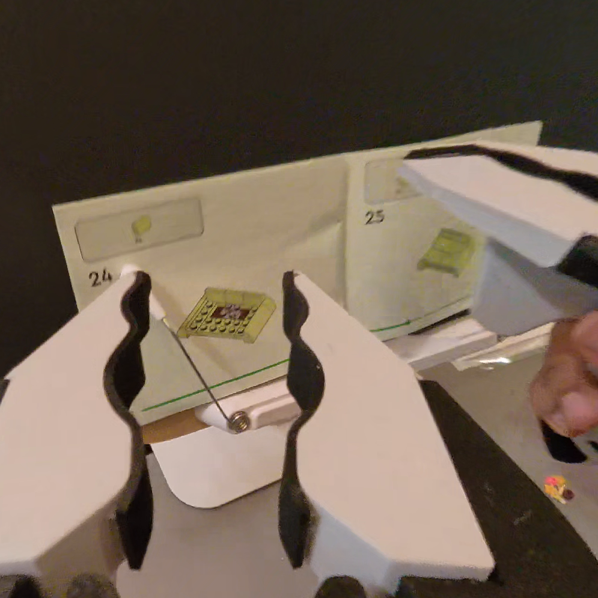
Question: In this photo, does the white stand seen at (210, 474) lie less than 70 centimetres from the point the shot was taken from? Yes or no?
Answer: yes

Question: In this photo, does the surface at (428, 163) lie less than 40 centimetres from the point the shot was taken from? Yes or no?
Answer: yes

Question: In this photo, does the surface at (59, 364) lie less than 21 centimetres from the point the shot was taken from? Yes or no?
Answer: yes

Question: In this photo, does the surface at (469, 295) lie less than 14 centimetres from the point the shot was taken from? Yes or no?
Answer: no

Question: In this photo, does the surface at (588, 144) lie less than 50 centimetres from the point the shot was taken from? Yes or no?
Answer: yes

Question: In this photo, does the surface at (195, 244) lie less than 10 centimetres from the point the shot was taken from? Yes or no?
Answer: no

